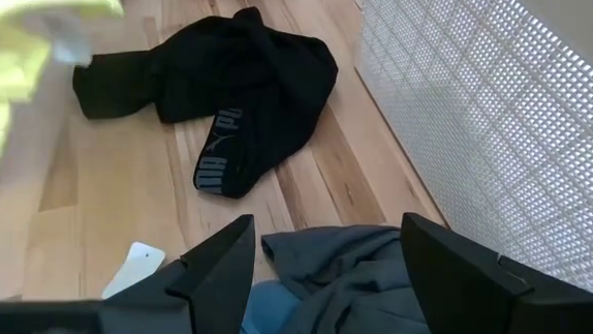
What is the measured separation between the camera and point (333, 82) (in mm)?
376

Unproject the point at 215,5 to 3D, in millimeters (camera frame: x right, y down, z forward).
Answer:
(-118, -235, 487)

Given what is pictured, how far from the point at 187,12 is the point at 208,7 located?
31mm

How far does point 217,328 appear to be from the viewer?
70mm

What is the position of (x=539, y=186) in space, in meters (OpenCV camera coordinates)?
(0.155, 0.013, 0.208)

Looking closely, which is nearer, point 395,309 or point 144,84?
point 395,309

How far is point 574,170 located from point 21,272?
396 millimetres

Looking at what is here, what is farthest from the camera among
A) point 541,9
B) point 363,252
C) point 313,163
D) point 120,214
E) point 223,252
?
point 313,163

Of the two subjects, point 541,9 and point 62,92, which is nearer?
point 541,9

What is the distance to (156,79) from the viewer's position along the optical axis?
359 millimetres

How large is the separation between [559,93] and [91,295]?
0.348 metres

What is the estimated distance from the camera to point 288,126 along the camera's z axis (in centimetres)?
35.4

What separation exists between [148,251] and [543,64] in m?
0.308

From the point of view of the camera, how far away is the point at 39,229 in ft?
0.952

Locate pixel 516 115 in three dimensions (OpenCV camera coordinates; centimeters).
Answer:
(14.1, -3.3, 21.0)

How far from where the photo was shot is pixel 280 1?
50.5cm

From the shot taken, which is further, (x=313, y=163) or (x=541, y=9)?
(x=313, y=163)

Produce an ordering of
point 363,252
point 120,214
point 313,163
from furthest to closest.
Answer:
point 313,163 → point 120,214 → point 363,252

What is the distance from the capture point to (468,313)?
70mm

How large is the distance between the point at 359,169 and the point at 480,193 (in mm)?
121

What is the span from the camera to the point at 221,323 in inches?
2.85

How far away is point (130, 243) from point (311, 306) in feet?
0.551

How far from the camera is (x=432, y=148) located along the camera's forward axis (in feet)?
1.022
